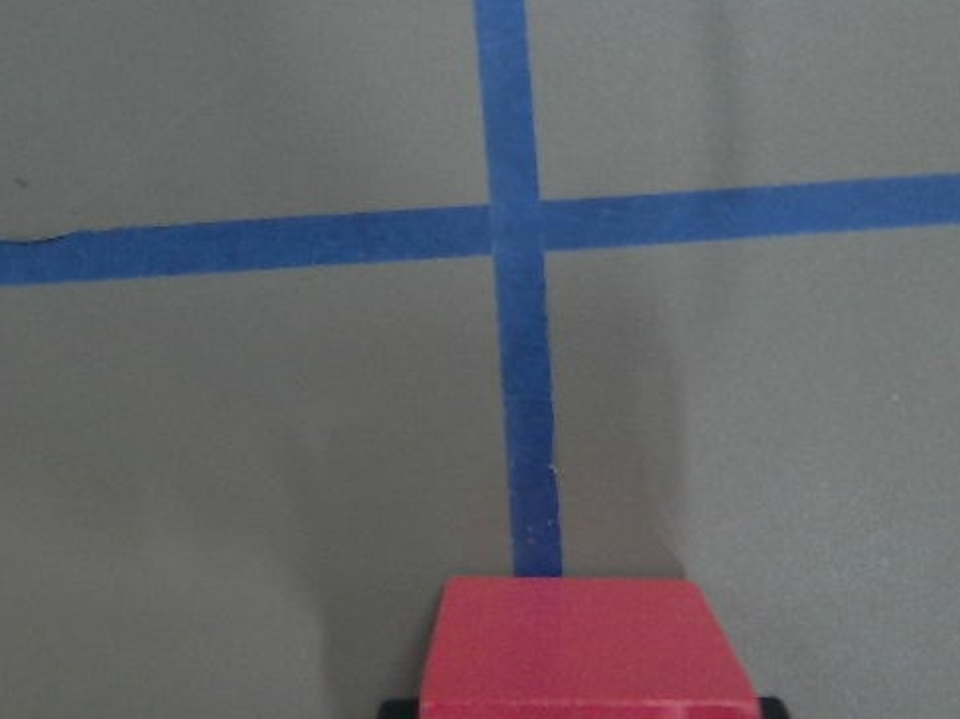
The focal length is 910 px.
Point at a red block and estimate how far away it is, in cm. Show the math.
Pixel: (590, 645)
Edge pixels: (430, 648), (732, 648)
Size in the image = 732 - 430 = 302 px
True size ≈ 5.1 cm
Distance from the camera = focal length · true size / size in the image = 910 · 5.1 / 302 = 15.4 cm
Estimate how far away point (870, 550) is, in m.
0.187
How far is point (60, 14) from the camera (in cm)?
18.2
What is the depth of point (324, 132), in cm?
18.3
